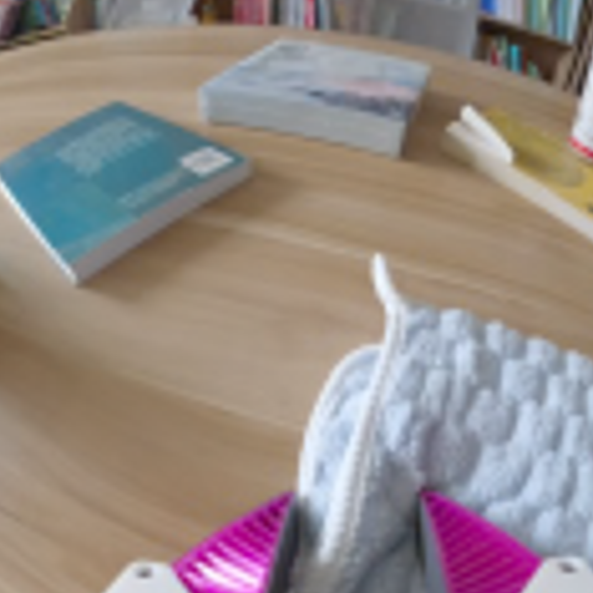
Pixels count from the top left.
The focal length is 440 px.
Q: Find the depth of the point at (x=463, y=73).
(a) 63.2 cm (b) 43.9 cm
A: a
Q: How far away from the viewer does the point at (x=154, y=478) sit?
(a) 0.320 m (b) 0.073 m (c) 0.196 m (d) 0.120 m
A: c
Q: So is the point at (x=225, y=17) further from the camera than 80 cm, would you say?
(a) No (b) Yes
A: b
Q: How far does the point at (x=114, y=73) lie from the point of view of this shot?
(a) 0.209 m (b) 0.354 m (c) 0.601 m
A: c
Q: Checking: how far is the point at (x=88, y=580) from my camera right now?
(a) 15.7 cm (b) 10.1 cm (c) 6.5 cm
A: a
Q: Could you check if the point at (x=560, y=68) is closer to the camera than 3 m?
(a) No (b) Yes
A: b
